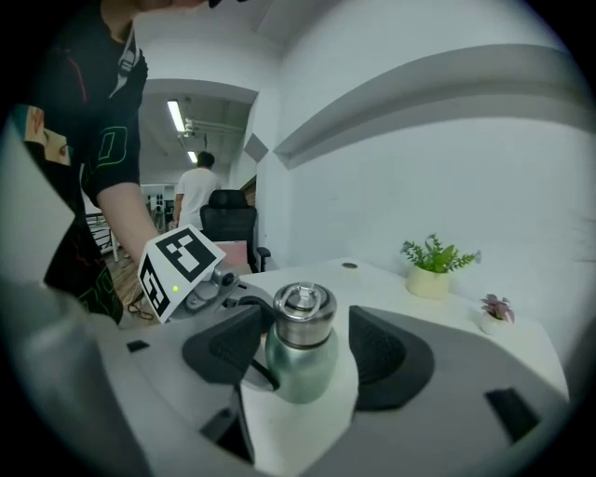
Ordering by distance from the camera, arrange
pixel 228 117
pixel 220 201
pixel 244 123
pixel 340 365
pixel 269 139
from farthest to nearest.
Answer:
pixel 244 123 → pixel 228 117 → pixel 220 201 → pixel 269 139 → pixel 340 365

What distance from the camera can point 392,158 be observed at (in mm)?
456

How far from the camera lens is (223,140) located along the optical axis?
2.778 meters

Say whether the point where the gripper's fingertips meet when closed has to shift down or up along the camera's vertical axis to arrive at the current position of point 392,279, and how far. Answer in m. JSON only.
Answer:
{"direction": "down", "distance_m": 0.093}

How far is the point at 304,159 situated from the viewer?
0.965 metres

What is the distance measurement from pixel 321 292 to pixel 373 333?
5.6 centimetres

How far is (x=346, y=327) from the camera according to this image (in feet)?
0.776

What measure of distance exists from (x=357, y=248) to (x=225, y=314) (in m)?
0.647

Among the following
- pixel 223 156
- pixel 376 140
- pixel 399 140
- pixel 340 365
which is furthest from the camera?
pixel 223 156

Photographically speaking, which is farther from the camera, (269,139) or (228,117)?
(228,117)

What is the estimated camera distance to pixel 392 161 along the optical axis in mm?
459

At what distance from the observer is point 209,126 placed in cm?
211.2

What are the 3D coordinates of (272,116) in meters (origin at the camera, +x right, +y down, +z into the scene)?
(-0.267, -1.052, 0.994)

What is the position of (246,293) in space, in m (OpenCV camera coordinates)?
(-0.076, 0.076, 0.173)

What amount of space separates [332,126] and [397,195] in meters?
0.556

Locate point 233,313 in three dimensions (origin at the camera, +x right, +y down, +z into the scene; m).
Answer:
(-0.040, 0.044, 0.070)

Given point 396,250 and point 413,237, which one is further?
point 396,250

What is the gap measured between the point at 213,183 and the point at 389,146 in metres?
1.403

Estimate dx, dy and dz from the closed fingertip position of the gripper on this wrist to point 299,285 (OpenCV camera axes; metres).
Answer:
(0.004, -0.011, 0.012)

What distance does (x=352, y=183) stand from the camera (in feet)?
2.087

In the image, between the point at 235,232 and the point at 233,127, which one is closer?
the point at 235,232

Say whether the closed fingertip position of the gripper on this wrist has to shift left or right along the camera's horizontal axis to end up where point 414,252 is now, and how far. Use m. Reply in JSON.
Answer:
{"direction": "right", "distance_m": 0.348}

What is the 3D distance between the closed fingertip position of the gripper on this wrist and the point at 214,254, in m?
0.116

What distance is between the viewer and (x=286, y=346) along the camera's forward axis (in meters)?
0.099

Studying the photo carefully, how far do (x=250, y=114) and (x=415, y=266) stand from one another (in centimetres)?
173.9

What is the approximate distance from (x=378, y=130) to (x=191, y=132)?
3.808 m

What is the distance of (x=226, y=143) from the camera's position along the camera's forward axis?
2928 mm
